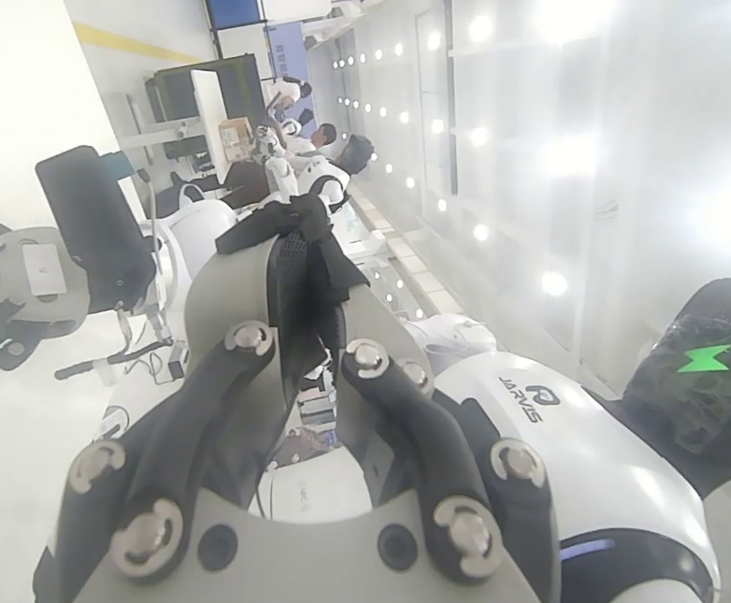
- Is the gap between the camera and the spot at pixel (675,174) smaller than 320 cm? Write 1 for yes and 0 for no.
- 0
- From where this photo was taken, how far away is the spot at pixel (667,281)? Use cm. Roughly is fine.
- 431 cm
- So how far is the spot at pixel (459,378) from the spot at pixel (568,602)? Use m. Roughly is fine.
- 0.23 m
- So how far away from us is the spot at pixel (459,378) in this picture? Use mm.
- 576 mm
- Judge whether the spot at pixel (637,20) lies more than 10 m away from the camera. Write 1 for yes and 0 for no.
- 0
